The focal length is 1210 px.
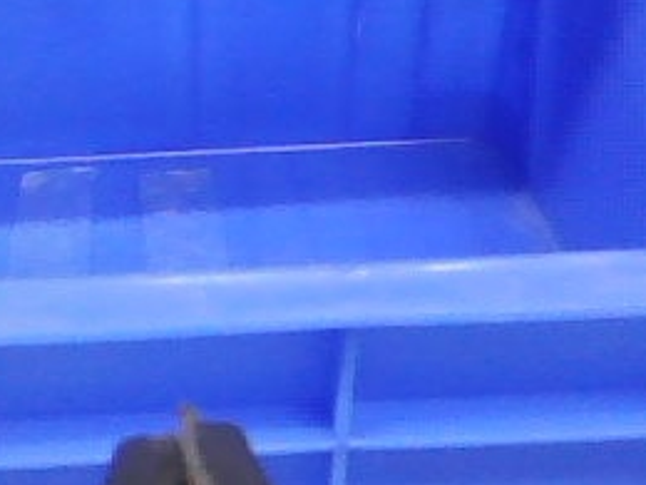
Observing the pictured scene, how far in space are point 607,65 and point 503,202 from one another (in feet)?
0.278

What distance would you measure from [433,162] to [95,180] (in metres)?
0.137

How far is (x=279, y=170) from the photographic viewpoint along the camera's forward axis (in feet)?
1.613

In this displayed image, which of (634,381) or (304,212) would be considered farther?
(304,212)

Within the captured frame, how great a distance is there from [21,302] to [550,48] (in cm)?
33.1

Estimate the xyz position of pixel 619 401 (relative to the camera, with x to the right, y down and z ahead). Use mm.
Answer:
(44, 23, 190)

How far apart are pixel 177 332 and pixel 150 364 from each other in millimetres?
13

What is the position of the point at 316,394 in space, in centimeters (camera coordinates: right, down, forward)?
(-0.1, 2.2, 18.1)

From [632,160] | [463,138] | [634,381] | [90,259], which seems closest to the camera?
[634,381]

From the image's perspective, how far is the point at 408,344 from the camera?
176mm

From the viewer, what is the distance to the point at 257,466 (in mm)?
106

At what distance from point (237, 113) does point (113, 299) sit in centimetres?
33.2

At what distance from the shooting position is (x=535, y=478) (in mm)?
198

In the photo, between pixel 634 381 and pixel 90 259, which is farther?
pixel 90 259

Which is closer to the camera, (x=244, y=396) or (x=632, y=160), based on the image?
(x=244, y=396)

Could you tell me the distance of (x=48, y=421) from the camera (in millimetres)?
178

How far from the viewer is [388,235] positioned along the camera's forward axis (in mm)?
462

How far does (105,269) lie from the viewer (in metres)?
0.435

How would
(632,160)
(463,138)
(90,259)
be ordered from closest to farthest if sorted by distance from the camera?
(632,160) → (90,259) → (463,138)

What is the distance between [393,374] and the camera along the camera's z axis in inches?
7.09

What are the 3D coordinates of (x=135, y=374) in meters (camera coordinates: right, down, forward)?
(-0.027, 0.019, 0.174)

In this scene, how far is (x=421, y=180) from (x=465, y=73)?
47 mm

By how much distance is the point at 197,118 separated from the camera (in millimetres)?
489
